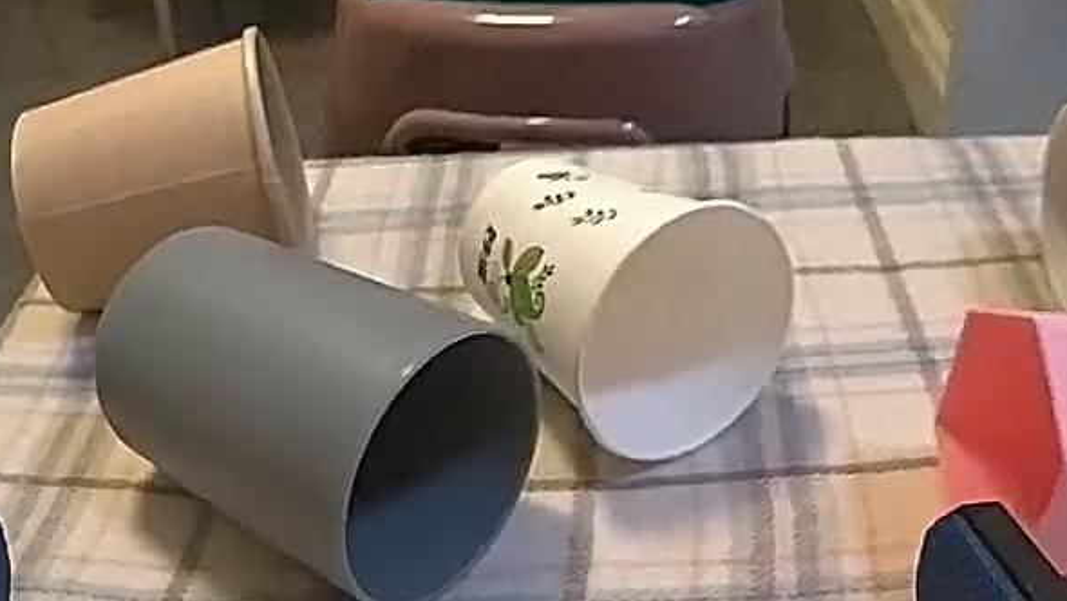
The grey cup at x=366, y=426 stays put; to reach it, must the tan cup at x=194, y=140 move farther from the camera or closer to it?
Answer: Closer.
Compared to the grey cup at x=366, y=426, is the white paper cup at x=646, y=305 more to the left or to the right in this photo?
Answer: Right.
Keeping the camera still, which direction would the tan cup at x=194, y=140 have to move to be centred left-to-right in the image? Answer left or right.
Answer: Right.
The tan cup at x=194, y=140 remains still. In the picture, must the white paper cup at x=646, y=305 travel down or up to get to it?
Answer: Up.
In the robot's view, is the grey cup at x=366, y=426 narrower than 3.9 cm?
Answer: No.
